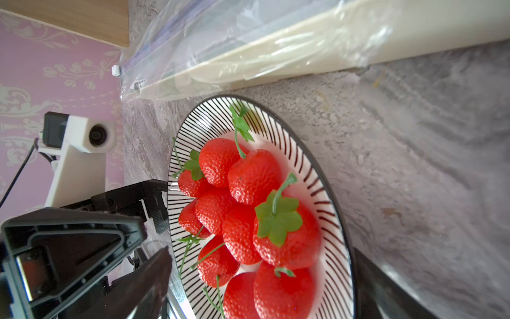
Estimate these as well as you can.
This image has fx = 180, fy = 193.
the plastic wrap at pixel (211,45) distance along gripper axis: 5.3 cm
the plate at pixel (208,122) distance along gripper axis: 8.7 cm
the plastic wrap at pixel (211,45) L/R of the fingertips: Left
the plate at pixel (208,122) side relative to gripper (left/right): Left
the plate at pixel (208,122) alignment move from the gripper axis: 4.2 cm left; 4.3 cm up
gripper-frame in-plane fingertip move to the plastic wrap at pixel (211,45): 2.6 cm left; 9.5 cm up
